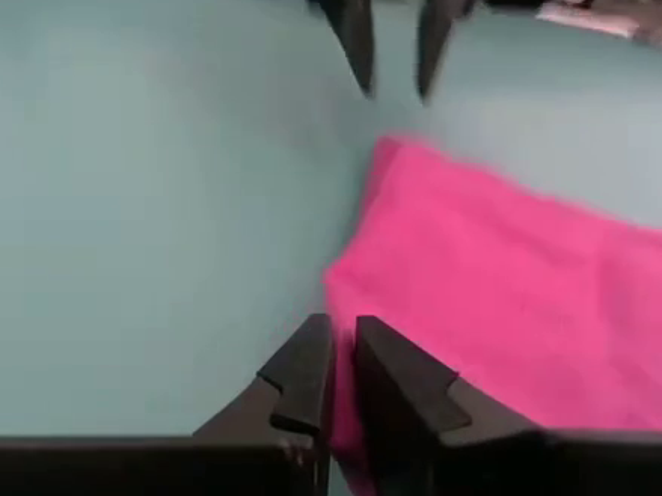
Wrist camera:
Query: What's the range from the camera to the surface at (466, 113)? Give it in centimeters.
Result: 35.9 cm
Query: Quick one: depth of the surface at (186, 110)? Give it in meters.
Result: 0.259 m
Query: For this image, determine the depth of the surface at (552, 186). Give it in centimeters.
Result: 32.2 cm
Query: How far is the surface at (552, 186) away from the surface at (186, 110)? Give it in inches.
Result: 9.0 in
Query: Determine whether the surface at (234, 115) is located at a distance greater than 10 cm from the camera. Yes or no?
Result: yes
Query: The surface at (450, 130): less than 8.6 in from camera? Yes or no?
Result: no
